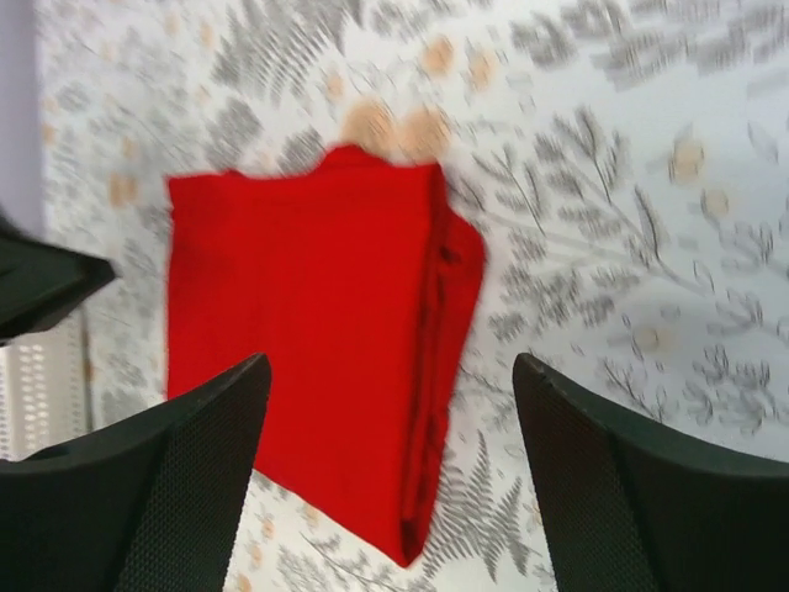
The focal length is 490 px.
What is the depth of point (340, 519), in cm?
27.2
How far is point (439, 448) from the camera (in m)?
0.25
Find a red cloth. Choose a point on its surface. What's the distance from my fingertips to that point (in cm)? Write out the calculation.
Where the fingertips would meet: at (390, 363), depth ≈ 14.9 cm
Red cloth: at (340, 270), depth ≈ 27.2 cm
Ahead = object depth - fingertip depth = 27.2 - 14.9 = 12.3 cm
Right of the fingertips ≈ -2.9 cm
Down from the fingertips ≈ -3.6 cm
Distance = sqrt(ahead^2 + right^2 + down^2) = sqrt(12.3^2 + (-2.9)^2 + (-3.6)^2) = 13.1 cm
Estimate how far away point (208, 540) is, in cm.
10.2
